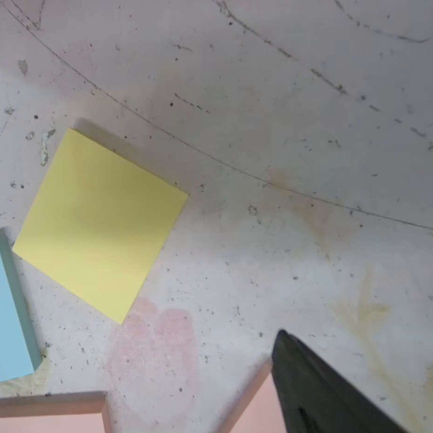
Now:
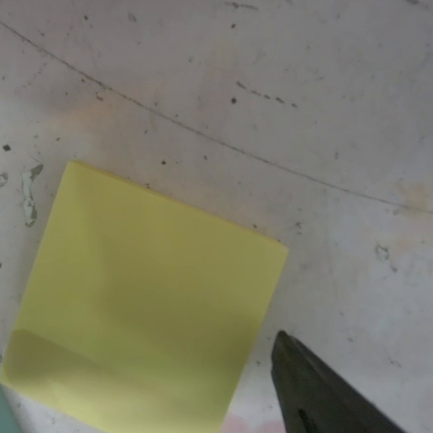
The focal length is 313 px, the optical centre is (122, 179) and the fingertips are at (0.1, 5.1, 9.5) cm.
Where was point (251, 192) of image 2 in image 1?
[175, 162]
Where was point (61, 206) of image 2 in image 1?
[60, 154]
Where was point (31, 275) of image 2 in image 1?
[39, 191]
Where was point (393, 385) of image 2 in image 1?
[251, 297]
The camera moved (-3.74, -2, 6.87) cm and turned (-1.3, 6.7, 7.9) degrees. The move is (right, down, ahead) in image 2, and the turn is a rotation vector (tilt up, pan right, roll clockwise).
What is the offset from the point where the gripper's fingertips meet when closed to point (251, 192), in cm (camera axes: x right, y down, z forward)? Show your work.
Same point in image 1: (175, 162)
Lens distortion: small
Without the rotation = (175, 162) rotated by (1.3, -6.7, -7.9) degrees = (135, 151)
Shift in x = 135 − 251 = -116 px
Pixels from centre = 135 − 122 = 13 px
Depth = (focal length × move right − pixels from centre × move ahead) ÷ shift = (313 × (-3.74) − 13 × 6.87) ÷ (-116) = (-1170.62 − 89.31) ÷ (-116) = -1259.93 ÷ (-116) = 10.9 cm
Right of the camera = (x − centre x) × depth ÷ focal length = (251 − 122) × 10.9 ÷ 313 = 4.5 cm
Down from the camera = (y − centre y) × depth ÷ focal length = (192 − 179) × 10.9 ÷ 313 = 0.5 cm
Offset = (right, down, depth) − fingertips = (4.5, 0.5, 10.9) − (0.1, 5.1, 9.5) = (4.4, -4.6, 1.4) cm
Would closing now pinch that exact spot? no
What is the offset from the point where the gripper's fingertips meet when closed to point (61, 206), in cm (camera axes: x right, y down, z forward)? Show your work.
Same point in image 1: (60, 154)
Lens distortion: small, but non-square pixels can throw off triangulation
Depth ≈ 10.4 cm
Right of the camera = (x − centre x) × depth ÷ focal length = (61 − 122) × 10.4 ÷ 313 = -2.0 cm
Down from the camera = (y − centre y) × depth ÷ focal length = (206 − 179) × 10.4 ÷ 313 = 0.9 cm
Offset = (right, down, depth) − fingertips = (-2.0, 0.9, 10.4) − (0.1, 5.1, 9.5) = (-2.1, -4.2, 0.9) cm
Would closing now pinch that exact spot? no
